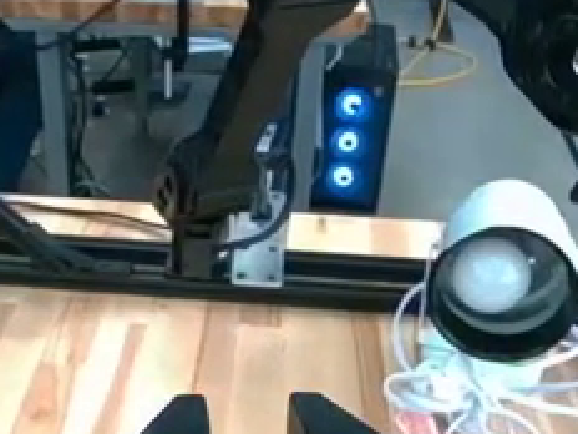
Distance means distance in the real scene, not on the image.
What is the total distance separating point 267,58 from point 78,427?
33.5 centimetres

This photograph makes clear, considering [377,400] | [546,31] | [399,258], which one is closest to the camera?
[546,31]

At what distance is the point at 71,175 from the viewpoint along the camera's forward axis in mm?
2152

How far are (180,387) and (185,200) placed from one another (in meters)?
0.166

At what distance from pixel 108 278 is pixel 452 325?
34.8cm

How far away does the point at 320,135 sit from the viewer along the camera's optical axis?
2.678 metres

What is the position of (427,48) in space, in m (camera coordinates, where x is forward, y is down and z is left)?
(4.590, -0.881, -0.714)

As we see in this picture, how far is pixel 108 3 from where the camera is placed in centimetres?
183.0

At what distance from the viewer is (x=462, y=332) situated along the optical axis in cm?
68.2

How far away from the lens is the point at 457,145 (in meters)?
3.519

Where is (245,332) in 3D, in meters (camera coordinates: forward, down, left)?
(0.787, 0.113, 0.044)

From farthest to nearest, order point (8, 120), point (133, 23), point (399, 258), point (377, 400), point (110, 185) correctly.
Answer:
point (110, 185)
point (8, 120)
point (133, 23)
point (399, 258)
point (377, 400)

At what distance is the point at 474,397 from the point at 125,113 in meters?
2.727

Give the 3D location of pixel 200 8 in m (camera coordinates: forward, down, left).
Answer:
(1.792, -0.442, 0.195)

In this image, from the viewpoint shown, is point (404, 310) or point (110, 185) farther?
point (110, 185)

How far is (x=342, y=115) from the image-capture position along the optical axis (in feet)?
8.749

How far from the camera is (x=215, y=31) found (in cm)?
180.1

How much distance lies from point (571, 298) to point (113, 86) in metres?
2.823

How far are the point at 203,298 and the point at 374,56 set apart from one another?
2043mm

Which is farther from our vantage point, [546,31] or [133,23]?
[133,23]

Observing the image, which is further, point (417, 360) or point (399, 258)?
point (399, 258)

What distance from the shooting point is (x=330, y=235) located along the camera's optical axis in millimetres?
951

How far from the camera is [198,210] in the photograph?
72.8 centimetres
